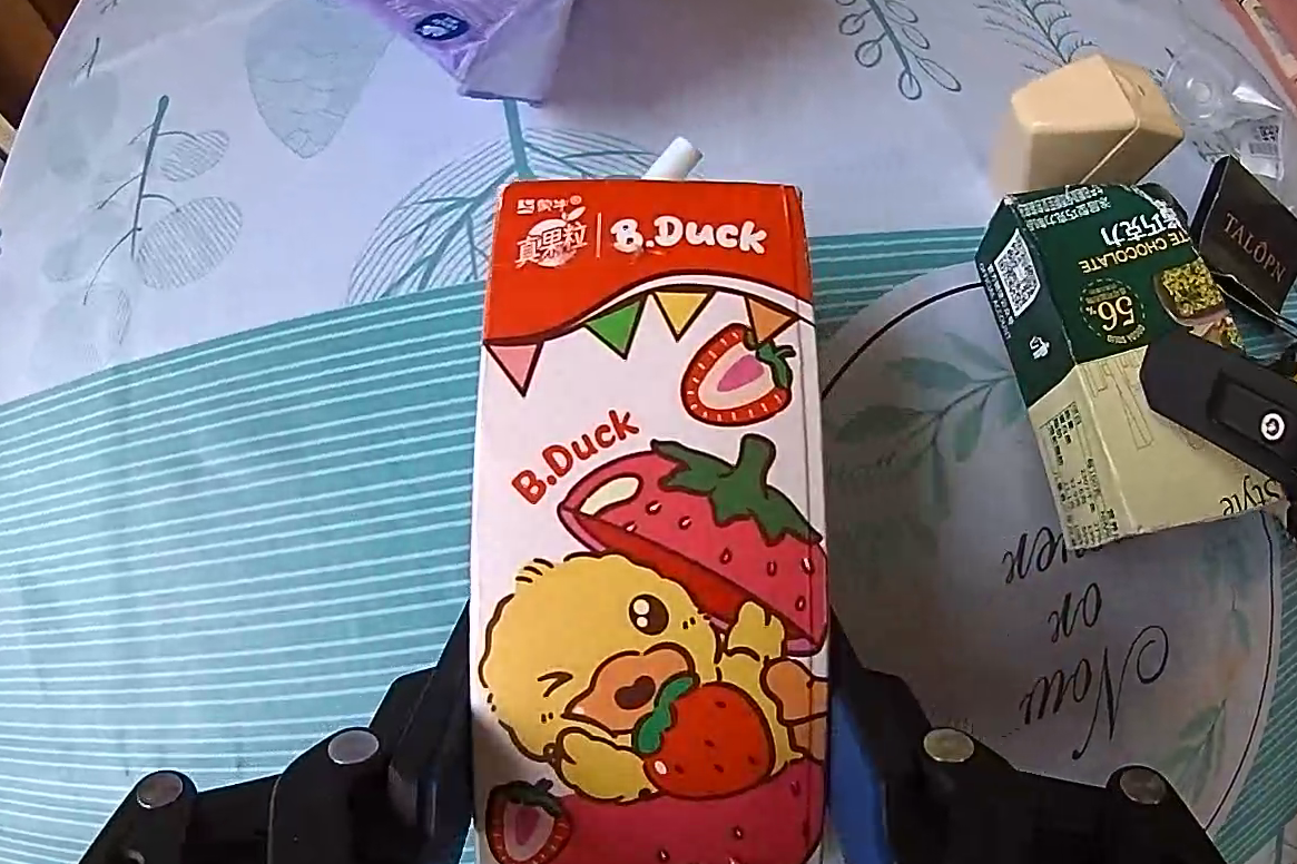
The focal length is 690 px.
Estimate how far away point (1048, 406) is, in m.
0.12
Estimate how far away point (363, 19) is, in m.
0.15
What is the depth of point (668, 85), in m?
0.15
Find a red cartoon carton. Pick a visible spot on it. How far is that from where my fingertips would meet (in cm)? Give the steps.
Where the fingertips would meet: at (644, 624), depth ≈ 13.1 cm
Red cartoon carton: at (650, 551), depth ≈ 8.4 cm
Forward = object depth - fingertip depth = 8.4 - 13.1 = -4.7 cm
Right of the fingertips ≈ 0.1 cm
Down from the fingertips ≈ -2.2 cm
Straight-line distance = sqrt(forward^2 + right^2 + down^2) = sqrt((-4.7)^2 + 0.1^2 + (-2.2)^2) = 5.2 cm
